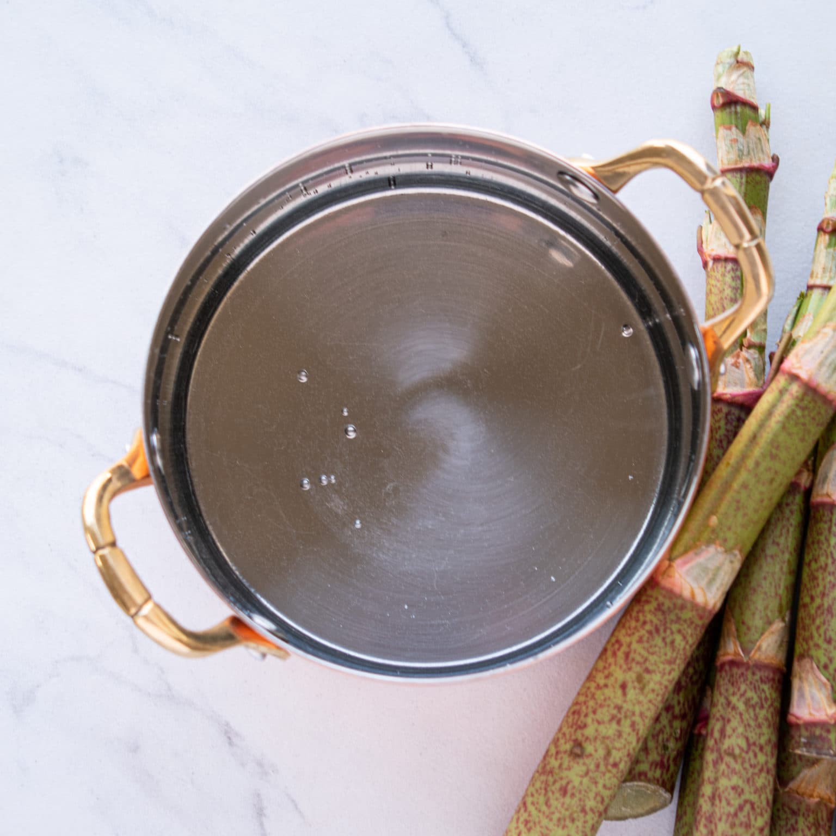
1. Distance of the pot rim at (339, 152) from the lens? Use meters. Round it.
around 0.36 m
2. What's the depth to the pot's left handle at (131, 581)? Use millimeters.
around 340 mm
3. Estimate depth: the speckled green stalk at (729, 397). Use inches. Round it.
around 15 in
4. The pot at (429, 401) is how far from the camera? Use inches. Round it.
around 15 in
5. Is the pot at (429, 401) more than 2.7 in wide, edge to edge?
yes
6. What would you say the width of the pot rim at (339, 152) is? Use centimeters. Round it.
around 16 cm
